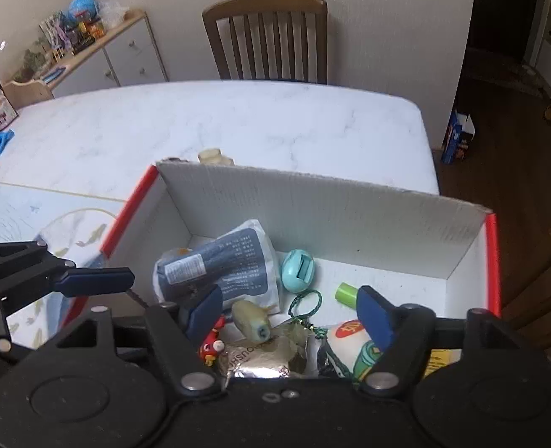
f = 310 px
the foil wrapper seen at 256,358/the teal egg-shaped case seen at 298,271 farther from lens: The teal egg-shaped case.
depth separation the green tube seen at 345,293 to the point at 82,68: 22.2in.
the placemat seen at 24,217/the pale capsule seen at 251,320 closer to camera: The pale capsule.
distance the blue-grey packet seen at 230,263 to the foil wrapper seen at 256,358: 3.2in.
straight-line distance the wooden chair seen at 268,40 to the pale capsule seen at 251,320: 44.6in.
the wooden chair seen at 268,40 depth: 41.5in.
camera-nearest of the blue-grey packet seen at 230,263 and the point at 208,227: The blue-grey packet seen at 230,263.
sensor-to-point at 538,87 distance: 65.8in.
